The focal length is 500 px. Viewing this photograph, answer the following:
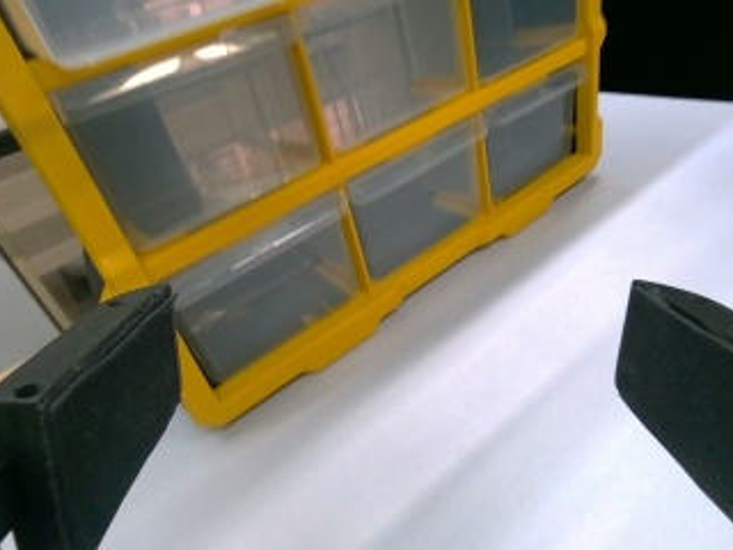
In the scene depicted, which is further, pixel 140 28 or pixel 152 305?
pixel 140 28

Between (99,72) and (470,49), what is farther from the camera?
(470,49)

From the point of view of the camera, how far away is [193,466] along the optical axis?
0.277 m

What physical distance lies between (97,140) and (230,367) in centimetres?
14.5

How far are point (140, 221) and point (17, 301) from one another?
4.209ft

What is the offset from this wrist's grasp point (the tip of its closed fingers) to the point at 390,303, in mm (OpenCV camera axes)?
(10, 13, 226)

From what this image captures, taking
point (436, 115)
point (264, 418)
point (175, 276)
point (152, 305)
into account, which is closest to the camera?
point (152, 305)

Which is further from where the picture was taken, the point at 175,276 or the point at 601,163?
the point at 601,163

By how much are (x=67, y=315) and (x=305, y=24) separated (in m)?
1.367

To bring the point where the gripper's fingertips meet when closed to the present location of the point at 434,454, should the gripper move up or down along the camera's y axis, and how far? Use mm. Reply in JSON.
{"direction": "down", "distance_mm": 84}

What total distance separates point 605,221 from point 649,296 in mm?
338

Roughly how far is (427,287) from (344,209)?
0.348 feet

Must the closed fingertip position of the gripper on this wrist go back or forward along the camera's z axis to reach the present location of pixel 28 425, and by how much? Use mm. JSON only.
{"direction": "back", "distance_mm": 57}

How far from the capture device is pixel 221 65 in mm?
222

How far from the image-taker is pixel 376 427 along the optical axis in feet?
0.898

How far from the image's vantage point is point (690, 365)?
7.6 cm

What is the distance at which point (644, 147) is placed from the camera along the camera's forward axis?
1.537 ft

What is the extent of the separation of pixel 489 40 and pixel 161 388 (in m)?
0.326

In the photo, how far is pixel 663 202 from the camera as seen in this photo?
390 millimetres

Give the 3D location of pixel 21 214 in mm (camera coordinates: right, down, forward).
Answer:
(-863, -152, 1195)

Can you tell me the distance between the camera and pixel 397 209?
334 mm

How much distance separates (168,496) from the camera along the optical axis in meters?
0.264

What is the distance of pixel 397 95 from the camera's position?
0.303 meters

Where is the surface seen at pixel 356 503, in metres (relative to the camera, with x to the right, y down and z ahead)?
(-0.005, 0.110, 0.239)

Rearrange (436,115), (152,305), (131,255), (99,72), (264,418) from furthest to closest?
(436,115), (264,418), (131,255), (99,72), (152,305)

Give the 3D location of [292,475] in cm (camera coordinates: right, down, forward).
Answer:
(-3.9, 10.5, 25.9)

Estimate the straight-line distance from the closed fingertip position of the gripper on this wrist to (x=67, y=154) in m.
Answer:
0.162
